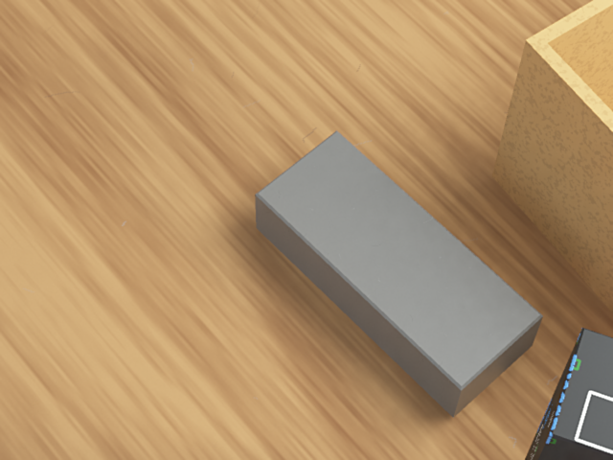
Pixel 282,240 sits 0.708 m from the camera.
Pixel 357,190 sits 0.697 m from the camera.
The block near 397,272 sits 0.675 m from the camera.
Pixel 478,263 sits 0.678 m from the camera.
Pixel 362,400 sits 0.682 m from the camera.
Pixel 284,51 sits 0.783 m from the camera.
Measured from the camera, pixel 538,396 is 0.685 m away.
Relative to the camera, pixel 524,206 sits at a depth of 0.731 m.
